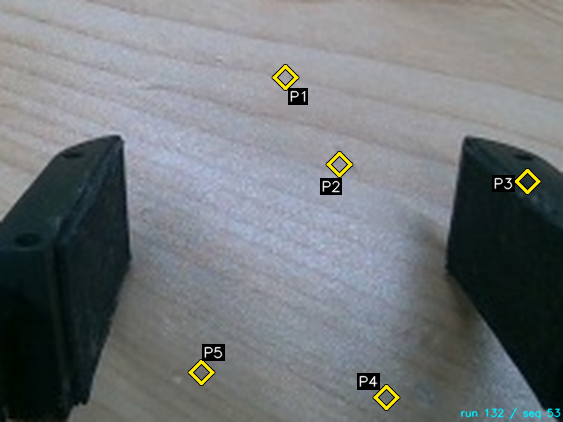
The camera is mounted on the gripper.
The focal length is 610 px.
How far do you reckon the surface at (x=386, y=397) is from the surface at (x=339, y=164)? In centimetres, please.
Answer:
Approx. 4.4 centimetres.
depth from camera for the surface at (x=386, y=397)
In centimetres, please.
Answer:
Approx. 10.4 centimetres.
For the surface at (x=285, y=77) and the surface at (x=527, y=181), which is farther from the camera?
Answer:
The surface at (x=285, y=77).
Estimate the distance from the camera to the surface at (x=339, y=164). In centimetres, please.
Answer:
Approx. 12.2 centimetres.
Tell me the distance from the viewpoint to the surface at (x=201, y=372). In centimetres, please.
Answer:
Approx. 10.4 centimetres.
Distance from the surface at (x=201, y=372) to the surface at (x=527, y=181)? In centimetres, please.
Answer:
Approx. 5.9 centimetres.
